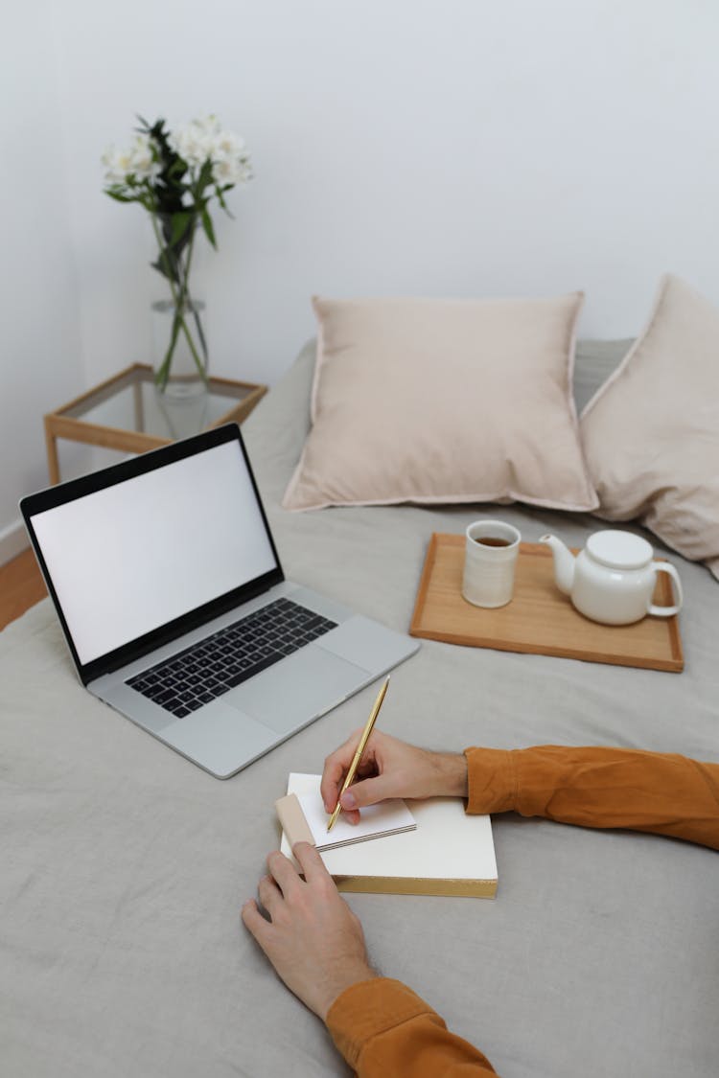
the white book @ (414, 851) to the laptop keyboard @ (228, 655) straight line = 0.39 metres.
the wooden tray @ (537, 614) to the laptop @ (196, 605) straight line = 0.44 metres.
the pink pillow @ (443, 405) to the gold pen @ (359, 750) straight line = 0.78 metres.
the point at (127, 779) to the point at (429, 580) straight line = 0.56 metres.
